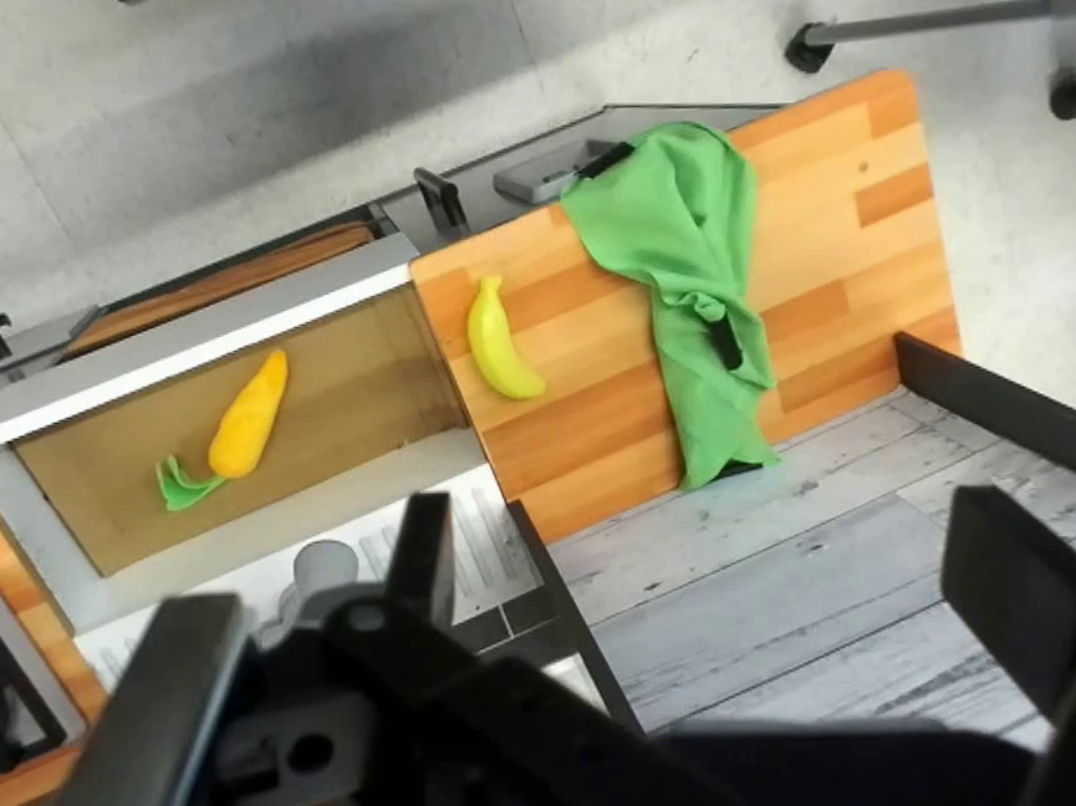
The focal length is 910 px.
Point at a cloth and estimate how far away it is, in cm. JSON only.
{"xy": [708, 265], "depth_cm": 64.1}
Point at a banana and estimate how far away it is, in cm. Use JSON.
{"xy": [499, 341], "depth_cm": 63.9}
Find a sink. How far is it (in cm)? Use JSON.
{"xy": [187, 352], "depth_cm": 67.3}
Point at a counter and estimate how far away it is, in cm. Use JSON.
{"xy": [580, 437], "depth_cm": 69.2}
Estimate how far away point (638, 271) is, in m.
0.648
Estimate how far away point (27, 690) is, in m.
0.657
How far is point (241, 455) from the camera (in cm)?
70.1
